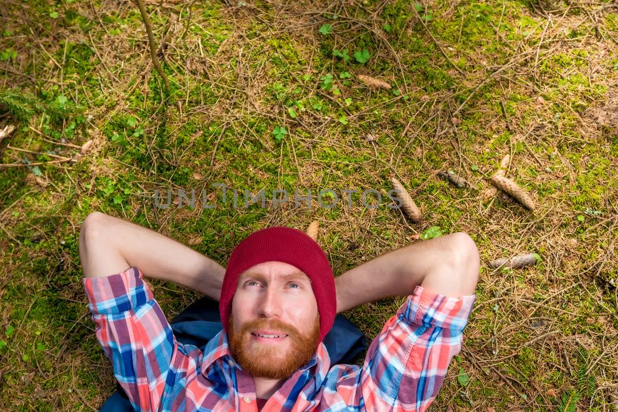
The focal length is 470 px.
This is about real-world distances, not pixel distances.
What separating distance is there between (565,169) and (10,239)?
4.48 metres

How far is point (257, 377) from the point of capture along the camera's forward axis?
278cm

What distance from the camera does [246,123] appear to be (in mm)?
3899

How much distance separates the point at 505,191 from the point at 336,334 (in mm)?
1766

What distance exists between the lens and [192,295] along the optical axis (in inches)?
145

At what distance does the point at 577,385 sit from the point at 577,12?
299 cm

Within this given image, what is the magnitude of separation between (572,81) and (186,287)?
353 cm

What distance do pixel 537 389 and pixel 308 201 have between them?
219 centimetres

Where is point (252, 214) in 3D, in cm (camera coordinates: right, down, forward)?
(-46, 7, 378)

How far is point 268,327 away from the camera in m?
2.73

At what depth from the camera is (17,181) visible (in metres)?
3.75

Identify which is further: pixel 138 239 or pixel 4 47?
pixel 4 47

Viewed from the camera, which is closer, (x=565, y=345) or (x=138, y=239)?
(x=138, y=239)

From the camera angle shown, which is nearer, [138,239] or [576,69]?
[138,239]

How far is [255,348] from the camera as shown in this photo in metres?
2.74

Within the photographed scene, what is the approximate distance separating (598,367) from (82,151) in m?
4.33

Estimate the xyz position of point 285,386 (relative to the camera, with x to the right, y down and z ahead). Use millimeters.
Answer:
(-148, 1102, 2906)

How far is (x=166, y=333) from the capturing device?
9.65 feet

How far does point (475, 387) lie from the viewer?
365 cm

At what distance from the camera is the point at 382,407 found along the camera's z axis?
283cm

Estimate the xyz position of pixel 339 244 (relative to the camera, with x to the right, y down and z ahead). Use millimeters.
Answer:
(235, 302, 3785)
